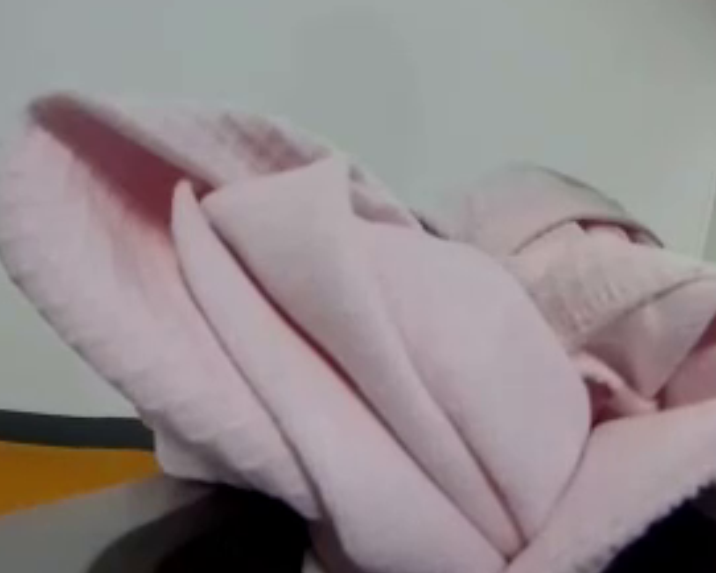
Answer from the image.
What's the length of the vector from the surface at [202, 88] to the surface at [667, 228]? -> Best guess: 156.6 cm.
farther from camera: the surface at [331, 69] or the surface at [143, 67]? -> The surface at [331, 69] lies farther out.
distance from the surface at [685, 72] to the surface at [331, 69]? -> Estimated: 147.7 cm.
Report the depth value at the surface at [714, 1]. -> It's 113.2 cm away.
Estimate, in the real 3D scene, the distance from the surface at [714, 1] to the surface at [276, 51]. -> Around 212.7 cm, point to point.
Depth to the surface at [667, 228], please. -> Estimated at 122.3 cm.
